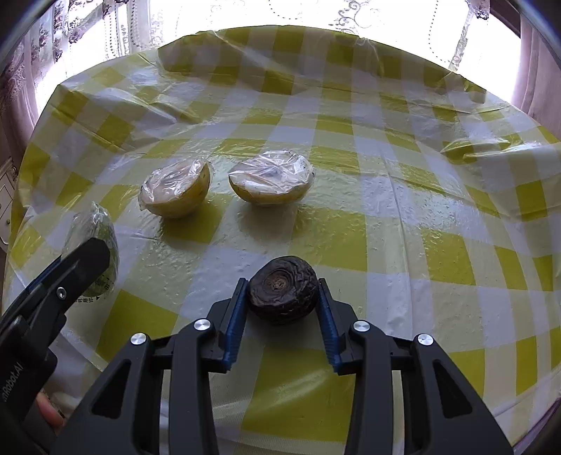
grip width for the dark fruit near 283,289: 1.4 in
